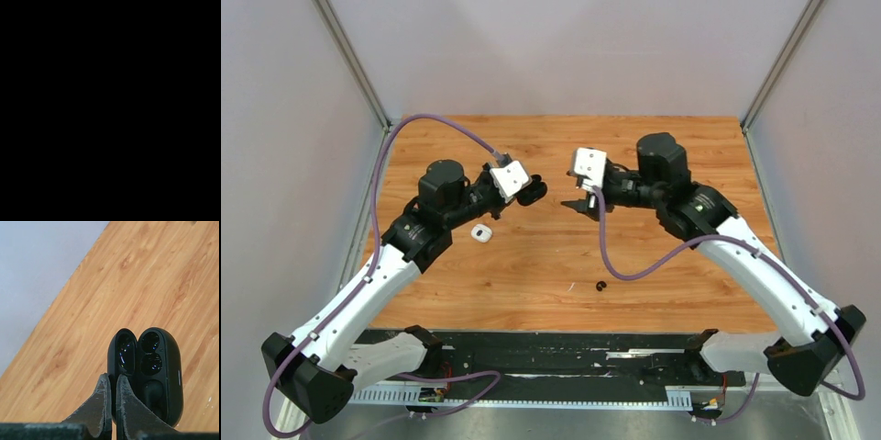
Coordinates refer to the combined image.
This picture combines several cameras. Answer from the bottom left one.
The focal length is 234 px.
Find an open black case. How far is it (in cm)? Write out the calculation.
Position in the image: (156, 369)
Edge pixels: (109, 378), (181, 376)
Size in the image = √((181 - 109)² + (378 - 376)²) = 72 px
Real size ≈ 4.6 cm
Distance = focal length · real size / size in the image = 234 · 4.6 / 72 = 14.9 cm
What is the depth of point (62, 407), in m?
0.516
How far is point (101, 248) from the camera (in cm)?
67.6
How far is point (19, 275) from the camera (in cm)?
57.0
